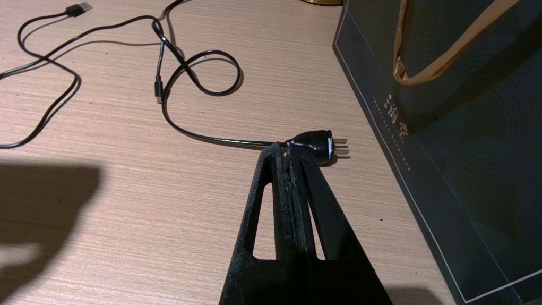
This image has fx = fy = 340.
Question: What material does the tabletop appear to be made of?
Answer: Wood or wood-effect laminate.

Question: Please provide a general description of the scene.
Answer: A light wood-grain surface holds thin cables, one of which ends in a pronged plug near the tip of a gripper. A large, dark bag with a brown handle and pale printing occupies the right side. A shadow falls across the lower left of the surface.

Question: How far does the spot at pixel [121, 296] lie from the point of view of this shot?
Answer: 25.7 centimetres

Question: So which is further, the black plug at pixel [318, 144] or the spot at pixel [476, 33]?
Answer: The black plug at pixel [318, 144]

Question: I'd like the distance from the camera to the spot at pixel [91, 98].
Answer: 37.1 centimetres

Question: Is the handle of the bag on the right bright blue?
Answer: No, it is brown.

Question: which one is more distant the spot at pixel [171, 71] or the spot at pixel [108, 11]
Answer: The spot at pixel [108, 11]

